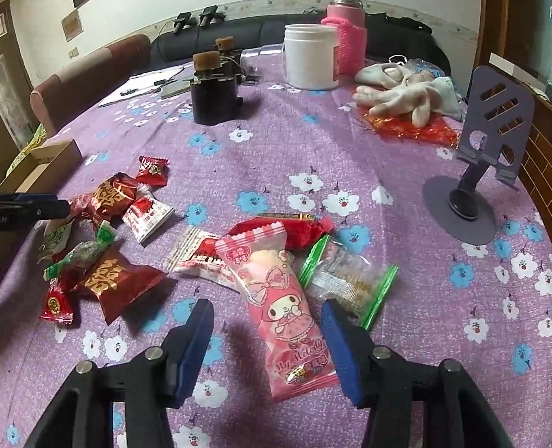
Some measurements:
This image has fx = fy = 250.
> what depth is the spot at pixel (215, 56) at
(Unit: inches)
9.7 inches
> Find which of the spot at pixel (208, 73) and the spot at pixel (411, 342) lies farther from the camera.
the spot at pixel (208, 73)
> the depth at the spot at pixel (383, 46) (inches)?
39.4 inches
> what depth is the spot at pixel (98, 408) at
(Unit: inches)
1.7 inches
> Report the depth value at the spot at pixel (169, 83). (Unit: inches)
17.9 inches
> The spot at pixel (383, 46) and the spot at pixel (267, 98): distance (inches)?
48.1 inches
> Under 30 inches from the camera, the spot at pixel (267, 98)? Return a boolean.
true
